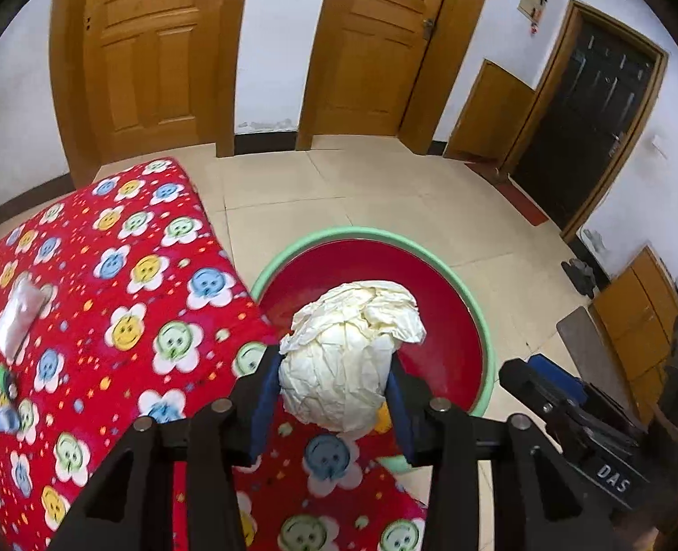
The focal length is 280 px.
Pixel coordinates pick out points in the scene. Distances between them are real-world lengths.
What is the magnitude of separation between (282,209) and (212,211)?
30.0 centimetres

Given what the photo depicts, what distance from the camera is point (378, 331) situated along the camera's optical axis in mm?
104

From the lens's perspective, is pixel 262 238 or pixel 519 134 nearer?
pixel 262 238

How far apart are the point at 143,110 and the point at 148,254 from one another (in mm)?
1509

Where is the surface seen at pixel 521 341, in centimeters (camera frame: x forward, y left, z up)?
(95.1, -76.0, -26.8)

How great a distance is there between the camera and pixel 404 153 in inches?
69.66

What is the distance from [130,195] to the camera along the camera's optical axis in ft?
0.783

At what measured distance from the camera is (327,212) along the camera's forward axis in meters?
1.183

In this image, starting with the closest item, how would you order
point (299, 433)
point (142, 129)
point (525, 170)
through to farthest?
point (299, 433)
point (142, 129)
point (525, 170)

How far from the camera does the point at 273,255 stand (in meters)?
0.973

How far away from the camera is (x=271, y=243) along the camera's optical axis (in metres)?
1.009

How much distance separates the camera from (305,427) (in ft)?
0.468

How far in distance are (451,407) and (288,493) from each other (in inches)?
4.29

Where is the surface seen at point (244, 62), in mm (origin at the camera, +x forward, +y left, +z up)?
(950, 431, 987)

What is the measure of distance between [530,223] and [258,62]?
6.460ft

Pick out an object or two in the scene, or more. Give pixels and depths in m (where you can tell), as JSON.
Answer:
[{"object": "small green toy", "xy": [5, 380]}, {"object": "red flowered cloth", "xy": [127, 299], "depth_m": 0.166}, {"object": "white packet", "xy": [19, 313]}]

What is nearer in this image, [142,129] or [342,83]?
[142,129]

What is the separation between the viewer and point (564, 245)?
5.340 ft
